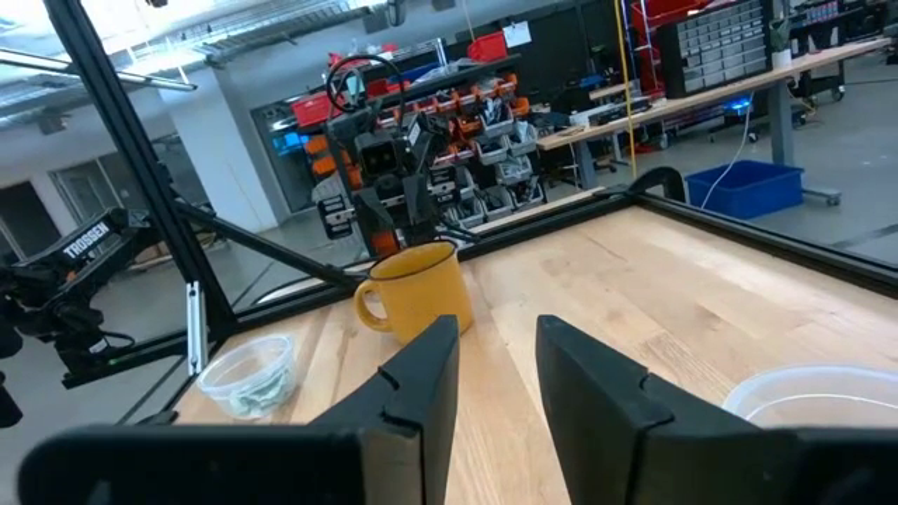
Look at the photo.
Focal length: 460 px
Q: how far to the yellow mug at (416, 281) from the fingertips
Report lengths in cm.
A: 37.5 cm away.
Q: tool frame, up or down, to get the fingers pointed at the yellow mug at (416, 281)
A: Go down.
